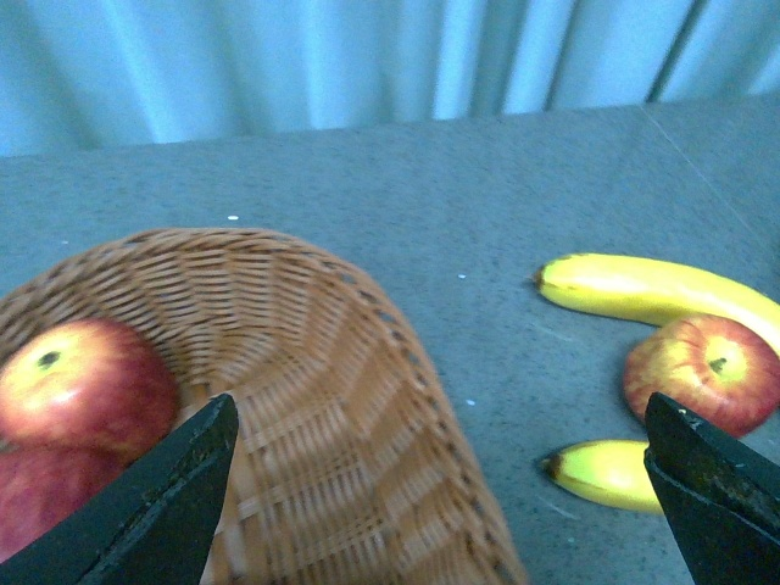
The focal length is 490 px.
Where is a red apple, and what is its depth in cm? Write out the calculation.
Pixel: (90, 384)
Opposite edges: (81, 446), (99, 319)
Apparent size = √((99 - 81)² + (446 - 319)²) = 128 px
Real size ≈ 5.9 cm
Distance = focal length × real size / apparent size = 490 × 5.9 / 128 = 22.6 cm
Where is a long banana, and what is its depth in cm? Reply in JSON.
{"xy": [651, 291], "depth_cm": 30.8}
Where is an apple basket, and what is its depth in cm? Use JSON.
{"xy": [356, 486], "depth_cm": 24.5}
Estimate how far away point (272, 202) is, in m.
0.390
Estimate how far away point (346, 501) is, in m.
0.241
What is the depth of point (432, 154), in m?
0.441
